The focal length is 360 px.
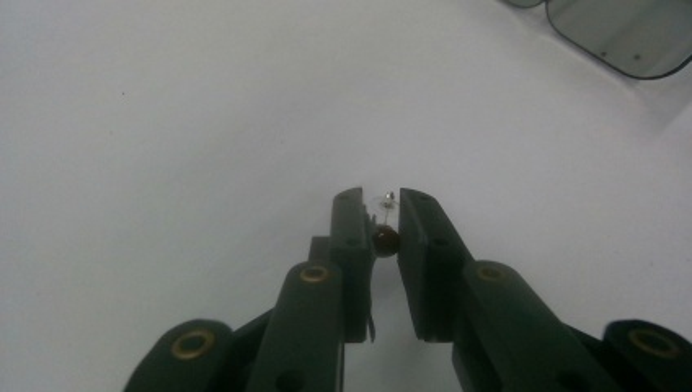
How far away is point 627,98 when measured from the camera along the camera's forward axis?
0.489 ft

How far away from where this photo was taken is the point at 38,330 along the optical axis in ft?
0.43

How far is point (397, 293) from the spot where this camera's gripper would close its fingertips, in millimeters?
30

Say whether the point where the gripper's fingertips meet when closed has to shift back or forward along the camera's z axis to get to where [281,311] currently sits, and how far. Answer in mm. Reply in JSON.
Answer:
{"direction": "back", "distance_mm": 53}

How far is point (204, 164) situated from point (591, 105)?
6.59 inches

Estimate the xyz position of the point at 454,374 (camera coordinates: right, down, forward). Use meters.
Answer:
(0.035, 0.058, 0.114)

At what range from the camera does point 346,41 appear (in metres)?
0.17

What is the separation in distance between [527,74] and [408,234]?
0.371 ft

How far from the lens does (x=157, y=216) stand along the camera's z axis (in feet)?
0.48

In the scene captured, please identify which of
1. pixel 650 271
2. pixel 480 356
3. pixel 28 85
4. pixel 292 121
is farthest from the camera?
pixel 28 85

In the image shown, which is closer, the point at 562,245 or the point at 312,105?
the point at 562,245

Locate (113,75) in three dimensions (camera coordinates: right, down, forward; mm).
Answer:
(-119, -61, 179)

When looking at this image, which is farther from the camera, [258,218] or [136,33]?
[136,33]

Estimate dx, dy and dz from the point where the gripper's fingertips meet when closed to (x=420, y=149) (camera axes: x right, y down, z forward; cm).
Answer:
(2.1, -2.7, 3.4)

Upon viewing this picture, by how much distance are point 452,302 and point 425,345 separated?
50 millimetres

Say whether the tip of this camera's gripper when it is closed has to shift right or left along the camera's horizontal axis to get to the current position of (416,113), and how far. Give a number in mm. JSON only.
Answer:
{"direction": "right", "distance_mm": 21}

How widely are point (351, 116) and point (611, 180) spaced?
0.11 m

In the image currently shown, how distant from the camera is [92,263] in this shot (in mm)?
140

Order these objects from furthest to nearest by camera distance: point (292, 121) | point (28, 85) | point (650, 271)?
point (28, 85)
point (292, 121)
point (650, 271)

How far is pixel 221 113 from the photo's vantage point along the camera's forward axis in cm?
16.4

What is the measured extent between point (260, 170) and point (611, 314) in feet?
0.46

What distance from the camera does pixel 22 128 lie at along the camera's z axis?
171 millimetres

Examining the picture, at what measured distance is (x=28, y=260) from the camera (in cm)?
14.3

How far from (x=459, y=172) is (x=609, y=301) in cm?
6.7

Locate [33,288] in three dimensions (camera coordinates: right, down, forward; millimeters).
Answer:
(-123, 36, 138)

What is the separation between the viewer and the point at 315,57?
172 mm
